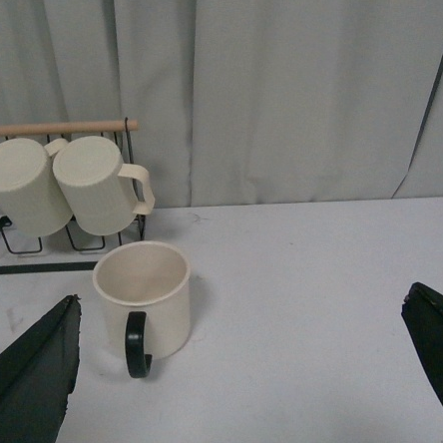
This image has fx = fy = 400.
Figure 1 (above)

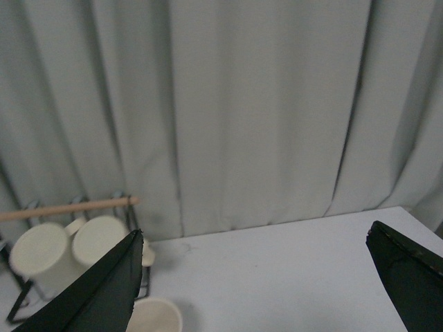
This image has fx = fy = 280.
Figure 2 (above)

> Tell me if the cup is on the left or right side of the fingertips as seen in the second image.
Left
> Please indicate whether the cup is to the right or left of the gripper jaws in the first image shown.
Left
